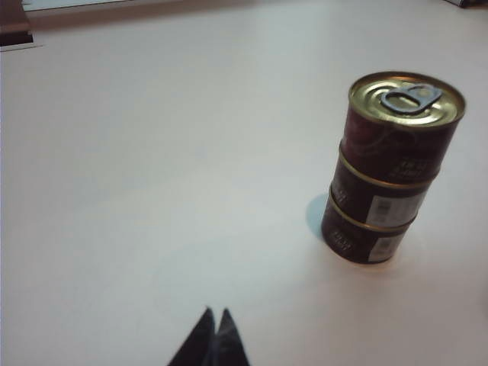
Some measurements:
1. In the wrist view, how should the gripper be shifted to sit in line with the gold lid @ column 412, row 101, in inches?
3.5 inches to the right and 1.2 inches up in the gripper frame.
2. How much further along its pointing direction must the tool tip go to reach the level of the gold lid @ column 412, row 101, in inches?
Approximately 4.2 inches.
